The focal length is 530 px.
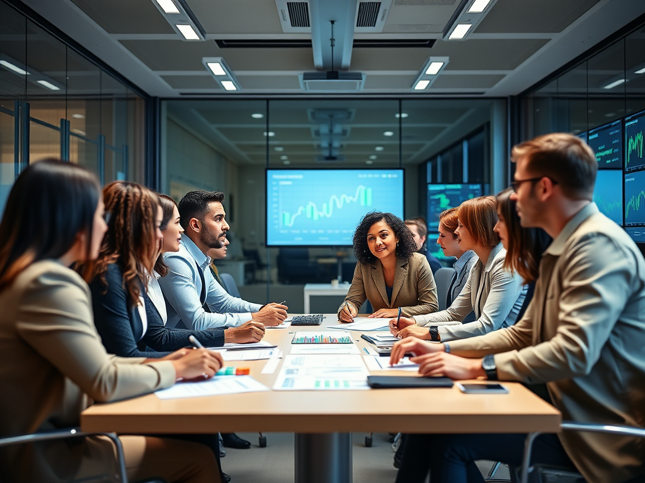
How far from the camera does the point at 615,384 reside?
154cm

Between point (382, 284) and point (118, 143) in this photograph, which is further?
point (118, 143)

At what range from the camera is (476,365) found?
5.35 ft

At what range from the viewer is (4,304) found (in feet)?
4.35

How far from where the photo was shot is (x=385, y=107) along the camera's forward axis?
6.93 m

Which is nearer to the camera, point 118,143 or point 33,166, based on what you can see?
point 33,166

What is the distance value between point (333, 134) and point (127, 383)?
5919 mm

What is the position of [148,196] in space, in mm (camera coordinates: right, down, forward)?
(-650, -168, 1985)

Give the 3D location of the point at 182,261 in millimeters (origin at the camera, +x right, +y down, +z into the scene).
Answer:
(-745, 106, 2840)

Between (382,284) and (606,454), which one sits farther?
(382,284)

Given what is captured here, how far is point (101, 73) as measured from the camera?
547cm

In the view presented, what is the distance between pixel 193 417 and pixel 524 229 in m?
1.29

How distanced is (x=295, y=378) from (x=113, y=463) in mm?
559

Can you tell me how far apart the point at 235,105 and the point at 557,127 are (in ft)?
12.8

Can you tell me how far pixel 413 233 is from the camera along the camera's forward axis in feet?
15.5

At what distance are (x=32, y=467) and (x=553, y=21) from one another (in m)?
4.64

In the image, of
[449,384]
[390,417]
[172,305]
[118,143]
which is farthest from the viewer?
[118,143]

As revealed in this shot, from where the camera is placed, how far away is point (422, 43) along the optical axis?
4977 mm

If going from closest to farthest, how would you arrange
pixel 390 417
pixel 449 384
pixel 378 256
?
pixel 390 417 < pixel 449 384 < pixel 378 256

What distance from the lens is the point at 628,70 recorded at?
14.7 ft

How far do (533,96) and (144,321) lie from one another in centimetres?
580

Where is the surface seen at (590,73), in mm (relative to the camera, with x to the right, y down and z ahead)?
(2560, -1610, 5082)

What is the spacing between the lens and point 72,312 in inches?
51.8
